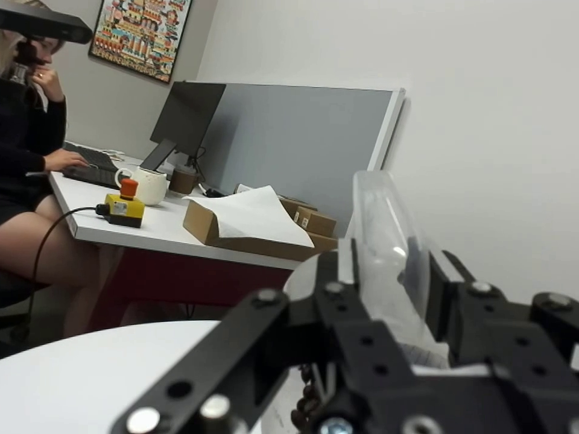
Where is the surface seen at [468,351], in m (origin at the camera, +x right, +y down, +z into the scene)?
(0.045, 0.034, 0.111)

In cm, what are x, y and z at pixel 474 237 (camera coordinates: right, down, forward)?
(44.1, 5.0, 104.4)

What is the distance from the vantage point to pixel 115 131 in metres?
2.544

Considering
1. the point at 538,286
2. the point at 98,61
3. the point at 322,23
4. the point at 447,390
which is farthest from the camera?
the point at 98,61

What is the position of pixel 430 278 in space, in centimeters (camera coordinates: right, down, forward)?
(4.7, 2.1, 14.6)

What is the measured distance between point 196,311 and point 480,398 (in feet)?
3.413

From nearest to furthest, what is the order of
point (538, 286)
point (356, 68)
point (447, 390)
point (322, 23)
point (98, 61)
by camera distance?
1. point (447, 390)
2. point (538, 286)
3. point (356, 68)
4. point (322, 23)
5. point (98, 61)

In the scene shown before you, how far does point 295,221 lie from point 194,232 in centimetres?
34.7

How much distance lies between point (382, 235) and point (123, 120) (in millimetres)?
2642

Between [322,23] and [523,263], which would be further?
[322,23]

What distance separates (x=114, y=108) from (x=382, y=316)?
265.0cm

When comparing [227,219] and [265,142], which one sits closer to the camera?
[227,219]

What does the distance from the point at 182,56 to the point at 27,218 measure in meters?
1.818

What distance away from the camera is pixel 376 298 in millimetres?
149

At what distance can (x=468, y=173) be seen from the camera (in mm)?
1093

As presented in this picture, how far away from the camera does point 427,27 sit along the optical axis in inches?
51.37

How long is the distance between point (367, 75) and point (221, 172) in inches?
34.88

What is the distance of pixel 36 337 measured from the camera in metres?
1.476

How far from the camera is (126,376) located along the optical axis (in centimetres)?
43.0

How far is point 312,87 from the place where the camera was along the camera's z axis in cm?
166.2

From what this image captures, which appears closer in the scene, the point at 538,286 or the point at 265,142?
the point at 538,286

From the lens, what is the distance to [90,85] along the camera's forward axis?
242.7 cm

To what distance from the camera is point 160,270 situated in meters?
0.955
